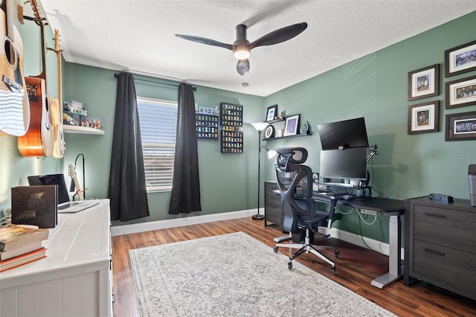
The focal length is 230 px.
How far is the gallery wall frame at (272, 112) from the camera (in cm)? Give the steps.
Edge pixels: (273, 105), (271, 121)
Physical size ≈ 33.5 cm
Size in pixels = √((273 − 271)² + (121 − 105)²) = 16 px
Distance from the camera = focal length × physical size ÷ size in pixels = 230 × 33.5 ÷ 16 = 481.6 cm
